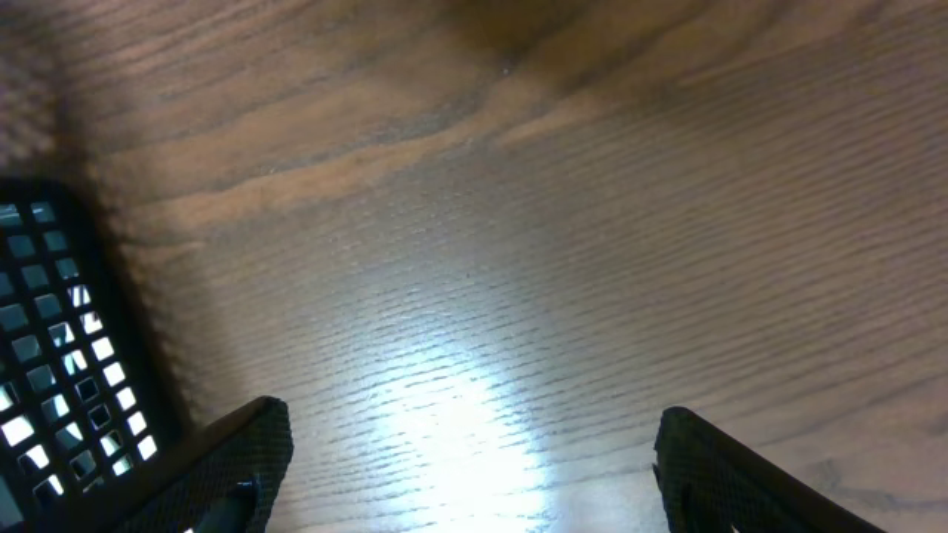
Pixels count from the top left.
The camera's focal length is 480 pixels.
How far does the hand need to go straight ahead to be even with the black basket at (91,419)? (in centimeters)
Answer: About 7.4 cm.
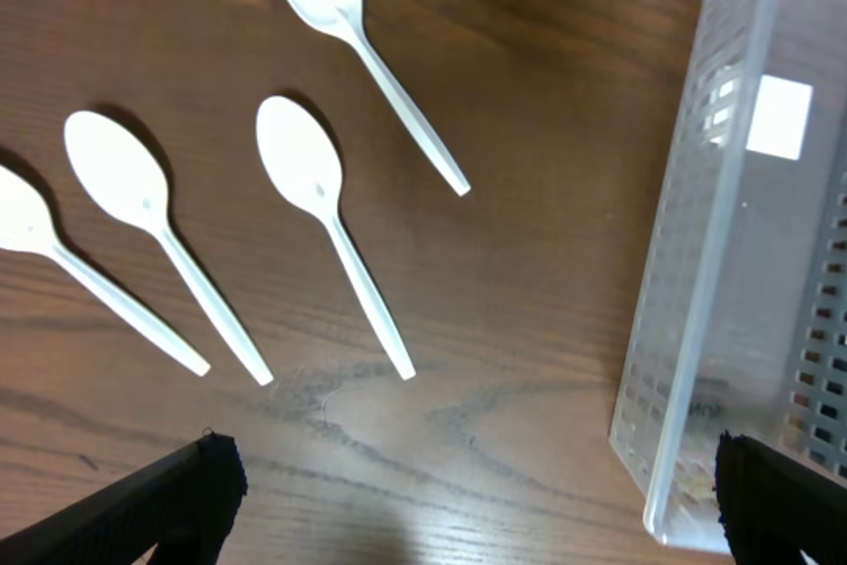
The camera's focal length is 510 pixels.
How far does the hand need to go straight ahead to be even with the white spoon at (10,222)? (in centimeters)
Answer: About 17.7 cm.
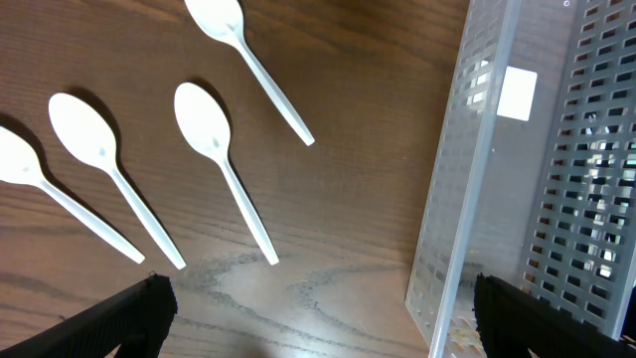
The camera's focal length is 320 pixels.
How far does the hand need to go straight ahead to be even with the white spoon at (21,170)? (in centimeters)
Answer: About 16.1 cm.
